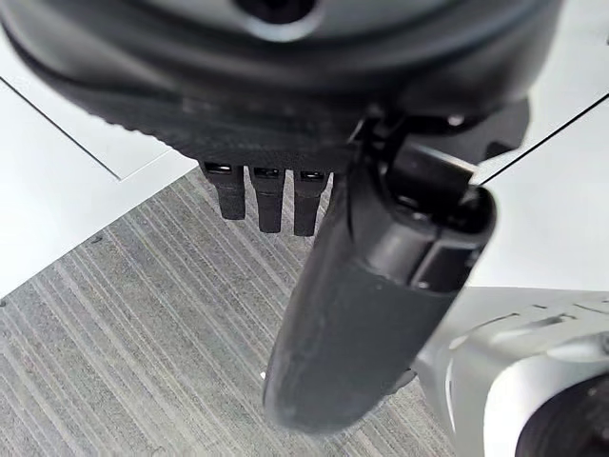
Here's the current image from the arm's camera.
**How far away does point [58, 208] sit from the point where this was shot in inches? Digits only.**
20.7

**Say the depth of point [138, 246]. I need it in inches. Digits only.**
24.5

**Estimate the distance between the camera and point [147, 304]. I need it in inches. Digits only.**
23.6

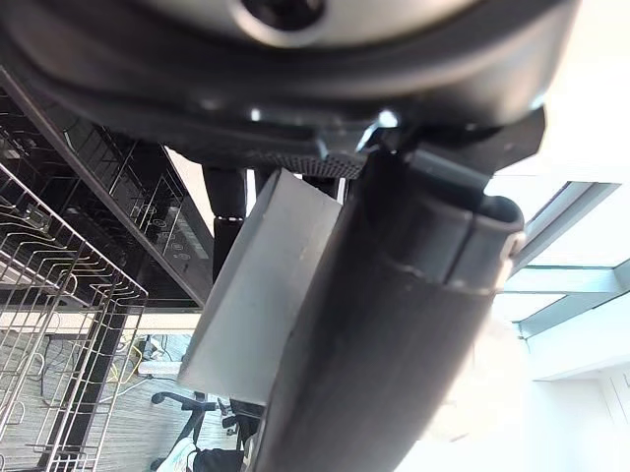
**How far away does point [169, 235] sit from the point where this was shot in inches? Digits only.**
16.3

**Say the depth of point [47, 231]. I need it in inches. Digits only.**
16.2

**Estimate the distance between the camera and point [241, 272]. I need it in inches. Digits only.**
3.3

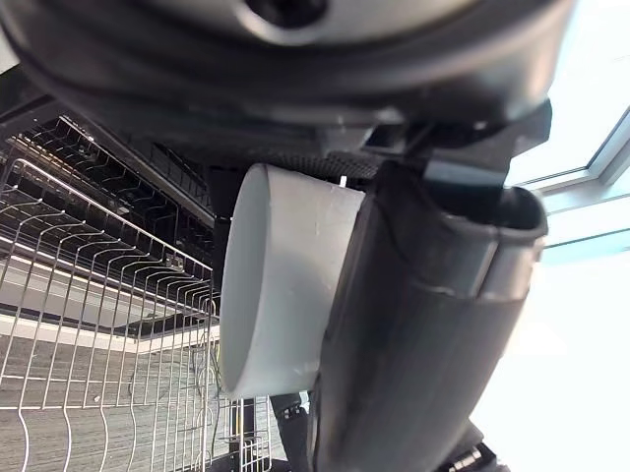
**How far away does point [197, 39] sit from the point where this was shot in inches? Digits only.**
1.5

**Say the depth of point [72, 227]. I need it in inches. Digits only.**
13.6

**Estimate the distance between the camera and point [321, 335]. I need it in inches. Digits only.**
3.4

